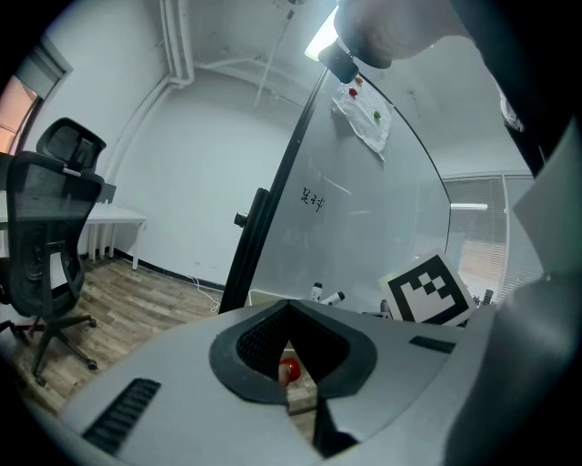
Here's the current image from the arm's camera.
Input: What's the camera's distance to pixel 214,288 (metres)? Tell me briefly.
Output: Maybe 1.80 m.
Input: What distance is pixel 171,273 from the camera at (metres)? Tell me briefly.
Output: Depth: 1.57 m.
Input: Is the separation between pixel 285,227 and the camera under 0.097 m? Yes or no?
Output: no
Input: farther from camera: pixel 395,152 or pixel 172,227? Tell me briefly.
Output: Farther: pixel 172,227
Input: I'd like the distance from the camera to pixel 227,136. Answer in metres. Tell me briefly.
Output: About 1.68 m.
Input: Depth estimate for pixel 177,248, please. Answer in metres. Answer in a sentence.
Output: It's roughly 1.60 m from the lens.
